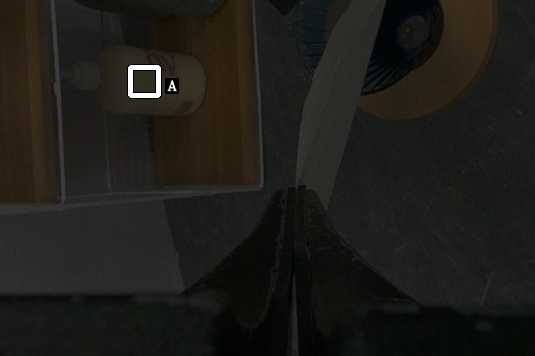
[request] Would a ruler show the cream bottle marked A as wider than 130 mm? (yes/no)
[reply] No
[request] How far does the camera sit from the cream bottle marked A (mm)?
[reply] 577 mm
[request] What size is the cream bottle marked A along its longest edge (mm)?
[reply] 158 mm
